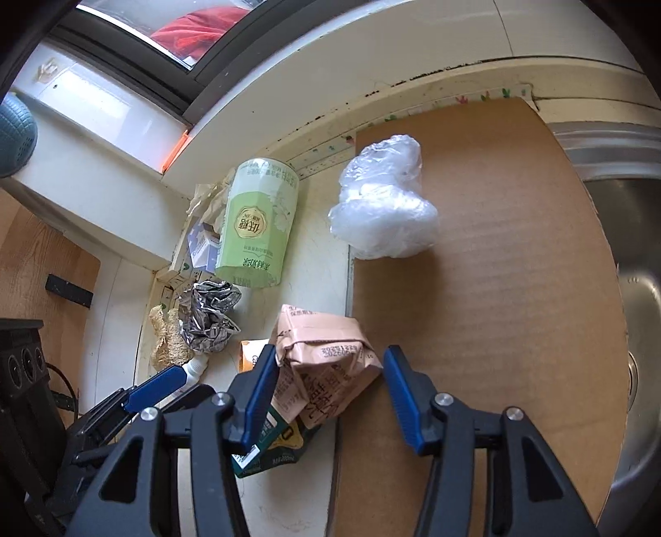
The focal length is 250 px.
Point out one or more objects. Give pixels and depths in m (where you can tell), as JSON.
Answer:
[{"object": "green carton", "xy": [272, 443], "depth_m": 0.111}, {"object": "steel sink", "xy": [636, 330]}, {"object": "crumpled brown carton", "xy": [326, 364], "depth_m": 0.100}]

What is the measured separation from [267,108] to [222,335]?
0.221 meters

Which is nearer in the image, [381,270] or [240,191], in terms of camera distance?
[381,270]

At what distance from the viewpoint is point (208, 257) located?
0.817 ft

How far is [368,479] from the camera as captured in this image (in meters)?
0.107

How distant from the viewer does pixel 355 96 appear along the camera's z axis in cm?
18.2

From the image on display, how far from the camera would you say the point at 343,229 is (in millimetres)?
123

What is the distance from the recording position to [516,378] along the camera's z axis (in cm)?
8.8

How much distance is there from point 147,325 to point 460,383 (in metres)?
0.415

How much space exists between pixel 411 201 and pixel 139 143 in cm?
38.0

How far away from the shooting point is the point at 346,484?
0.367ft

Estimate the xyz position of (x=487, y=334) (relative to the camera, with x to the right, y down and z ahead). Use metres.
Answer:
(0.076, 0.025, 0.104)

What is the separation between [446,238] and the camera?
5.22 inches

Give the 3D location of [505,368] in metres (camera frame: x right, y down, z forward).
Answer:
(0.082, 0.040, 0.093)

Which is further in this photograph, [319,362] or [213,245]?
[213,245]

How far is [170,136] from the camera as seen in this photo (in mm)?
284

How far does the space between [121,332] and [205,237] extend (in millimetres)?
224

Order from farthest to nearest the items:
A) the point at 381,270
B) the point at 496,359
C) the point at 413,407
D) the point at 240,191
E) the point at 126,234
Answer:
the point at 126,234, the point at 240,191, the point at 381,270, the point at 496,359, the point at 413,407
